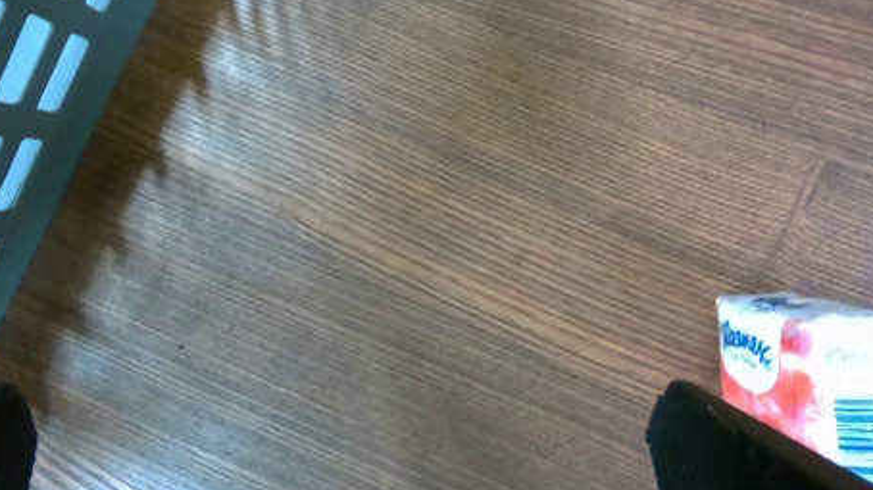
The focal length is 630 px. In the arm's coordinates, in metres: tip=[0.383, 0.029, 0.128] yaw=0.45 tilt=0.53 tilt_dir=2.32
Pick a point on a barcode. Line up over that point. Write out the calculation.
Barcode: pixel (864, 425)
Where the gripper would land: (405, 308)
Gap right in the image ≈ 0.121 m
Gap up in the image ≈ -0.020 m
Image right, in the arm's axes = (cos(yaw), sin(yaw)) = (cos(0.45), sin(0.45)) = (0.900, 0.435)
Image up, in the arm's axes = (-sin(yaw), cos(yaw)) = (-0.435, 0.900)
Move = gap right * image right + gap up * image up = 0.121 * (0.900, 0.435) + (-0.020) * (-0.435, 0.900) = (0.118, 0.035) m
Goal = tip + move = (0.383, 0.029) + (0.118, 0.035) = (0.501, 0.064) m
Length of the move = sqrt(0.118^2 + 0.035^2) = 0.123 m
Lined up already (within 0.02 m)? 0.123 >= 0.02, so no
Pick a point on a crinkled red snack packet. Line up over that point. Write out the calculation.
Crinkled red snack packet: pixel (820, 358)
Where the gripper would land: (405, 308)
Gap right in the image ≈ 0.113 m
Gap up in the image ≈ -0.003 m
Image right, in the arm's axes = (cos(yaw), sin(yaw)) = (cos(0.45), sin(0.45)) = (0.900, 0.435)
Image up, in the arm's axes = (-sin(yaw), cos(yaw)) = (-0.435, 0.900)
Move = gap right * image right + gap up * image up = 0.113 * (0.900, 0.435) + (-0.003) * (-0.435, 0.900) = (0.103, 0.046) m
Goal = tip + move = (0.383, 0.029) + (0.103, 0.046) = (0.486, 0.075) m
Length of the move = sqrt(0.103^2 + 0.046^2) = 0.113 m
Lined up already (within 0.02 m)? 0.113 >= 0.02, so no
